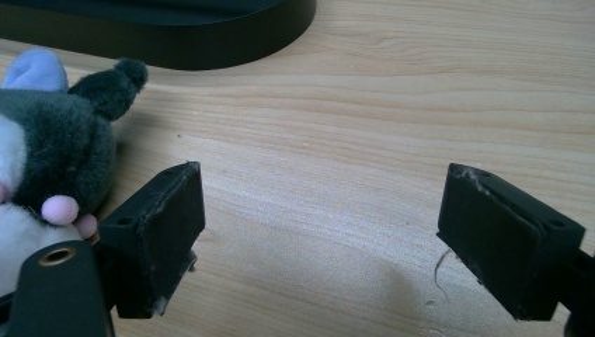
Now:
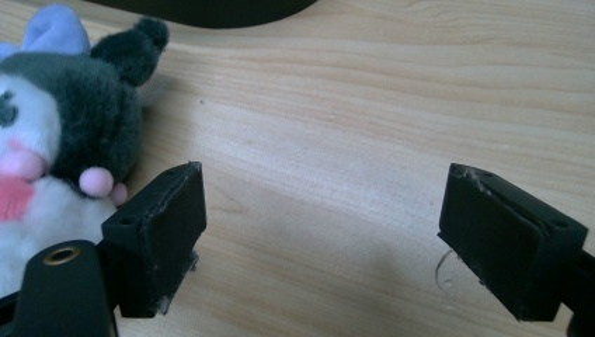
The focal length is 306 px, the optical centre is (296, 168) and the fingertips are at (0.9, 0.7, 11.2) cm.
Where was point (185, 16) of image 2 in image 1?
[167, 59]
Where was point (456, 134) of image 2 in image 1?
[428, 155]
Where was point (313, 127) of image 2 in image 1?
[287, 154]
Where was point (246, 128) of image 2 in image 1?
[221, 158]
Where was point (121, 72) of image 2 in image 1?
[96, 106]
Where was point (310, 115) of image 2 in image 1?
[284, 144]
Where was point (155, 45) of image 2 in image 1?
[132, 83]
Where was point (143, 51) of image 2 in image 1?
[120, 87]
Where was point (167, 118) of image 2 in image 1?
[144, 152]
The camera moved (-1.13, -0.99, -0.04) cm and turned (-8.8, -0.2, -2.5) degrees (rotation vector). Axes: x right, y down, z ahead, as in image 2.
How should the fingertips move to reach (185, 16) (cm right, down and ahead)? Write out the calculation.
Same point in image 1: (167, 59)
Lens distortion: small
Without the rotation = (167, 59) rotated by (8.8, 0.2, 2.5) degrees = (165, -3)
Shift in x = 165 - 185 = -20 px
Pixels from centre = 165 - 296 = -131 px
Depth = (focal length * move right - pixels from centre * move ahead) / shift = (306 * (-1.13) - (-131) * (-0.04)) / (-20) = (-345.78 - 5.24) / (-20) = -351.02 / (-20) = 17.6 cm
Right of the camera = (x - centre x) * depth / focal length = (185 - 296) * 17.6 / 306 = -6.4 cm
Down from the camera = (y - centre y) * depth / focal length = (16 - 168) * 17.6 / 306 = -8.7 cm
Offset = (right, down, depth) - fingertips = (-6.4, -8.7, 17.6) - (0.9, 0.7, 11.2) = (-7.3, -9.4, 6.4) cm
Would the fingertips close on that exact spot? no
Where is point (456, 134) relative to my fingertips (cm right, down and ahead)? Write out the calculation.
Same point in image 1: (428, 155)
Lens distortion: small
Without the rotation = (428, 155) rotated by (8.8, 0.2, 2.5) degrees = (433, 113)
Shift in x = 433 - 456 = -23 px
Pixels from centre = 433 - 296 = 137 px
Depth = (focal length * move right - pixels from centre * move ahead) / shift = (306 * (-1.13) - 137 * (-0.04)) / (-23) = (-345.78 - (-5.48)) / (-23) = -340.3 / (-23) = 14.8 cm
Right of the camera = (x - centre x) * depth / focal length = (456 - 296) * 14.8 / 306 = 7.7 cm
Down from the camera = (y - centre y) * depth / focal length = (134 - 168) * 14.8 / 306 = -1.6 cm
Offset = (right, down, depth) - fingertips = (7.7, -1.6, 14.8) - (0.9, 0.7, 11.2) = (6.8, -2.3, 3.6) cm
Would the fingertips close on that exact spot? no
